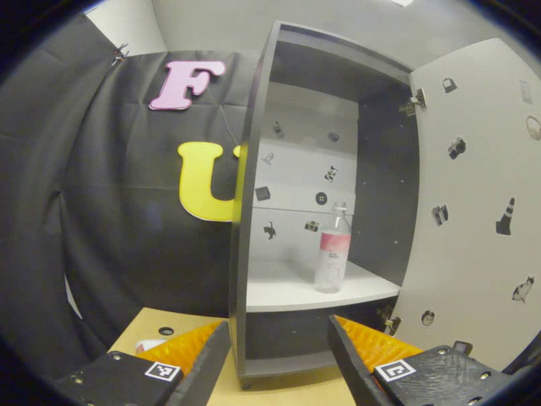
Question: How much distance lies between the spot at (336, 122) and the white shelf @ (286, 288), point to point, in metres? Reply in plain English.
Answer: The white shelf @ (286, 288) lies at a distance from the spot at (336, 122) of about 0.60 meters.

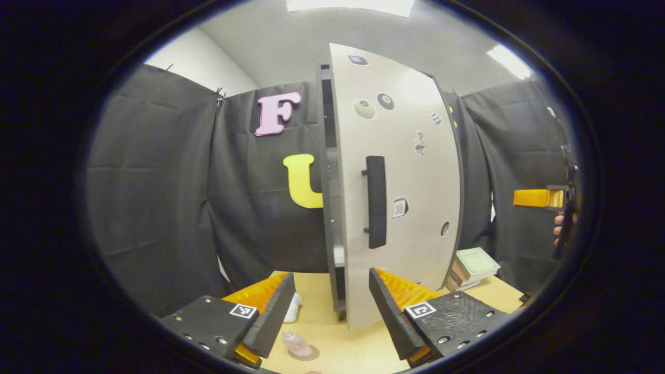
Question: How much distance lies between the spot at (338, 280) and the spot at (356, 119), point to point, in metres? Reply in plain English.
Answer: The spot at (356, 119) lies at a distance from the spot at (338, 280) of about 0.47 meters.

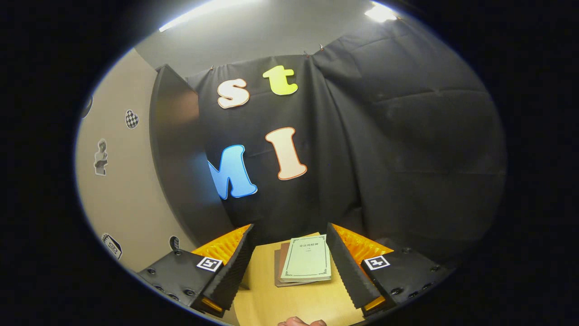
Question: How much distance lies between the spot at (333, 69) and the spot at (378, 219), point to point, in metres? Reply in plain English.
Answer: The spot at (378, 219) lies at a distance from the spot at (333, 69) of about 1.00 meters.

